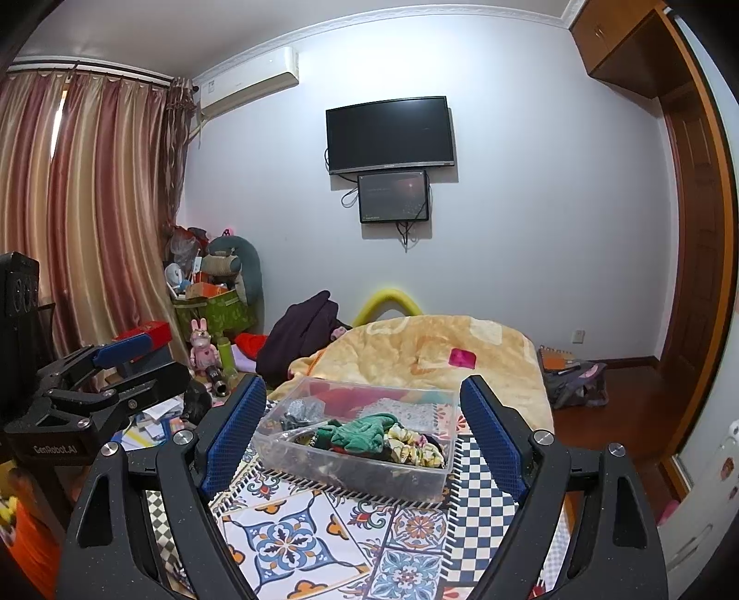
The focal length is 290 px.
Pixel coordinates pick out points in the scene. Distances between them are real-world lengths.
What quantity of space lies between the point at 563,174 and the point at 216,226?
2.43 m

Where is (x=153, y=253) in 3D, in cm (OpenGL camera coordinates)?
(-144.3, 36.5, -157.3)

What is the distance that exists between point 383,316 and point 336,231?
1.982ft

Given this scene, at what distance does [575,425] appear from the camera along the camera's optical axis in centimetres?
107.7

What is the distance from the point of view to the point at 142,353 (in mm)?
190

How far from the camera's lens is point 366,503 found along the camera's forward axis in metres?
0.29

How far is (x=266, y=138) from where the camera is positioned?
1.66 m

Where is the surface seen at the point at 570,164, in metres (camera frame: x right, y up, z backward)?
(1.259, 0.855, -1.209)

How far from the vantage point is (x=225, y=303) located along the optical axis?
168.5 centimetres

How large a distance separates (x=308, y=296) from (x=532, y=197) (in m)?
1.56

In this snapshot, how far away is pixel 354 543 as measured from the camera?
0.776 ft

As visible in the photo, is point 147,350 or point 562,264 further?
point 562,264

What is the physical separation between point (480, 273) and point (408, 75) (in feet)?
4.32

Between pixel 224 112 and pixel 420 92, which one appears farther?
pixel 224 112

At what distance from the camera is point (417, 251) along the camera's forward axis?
164.1 cm

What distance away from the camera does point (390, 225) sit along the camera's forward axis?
1.64 m

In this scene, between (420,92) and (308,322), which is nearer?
(308,322)

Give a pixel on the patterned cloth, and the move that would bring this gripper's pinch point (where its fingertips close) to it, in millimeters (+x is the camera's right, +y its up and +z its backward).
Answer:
(296, 545), offset (-75, -235, -103)
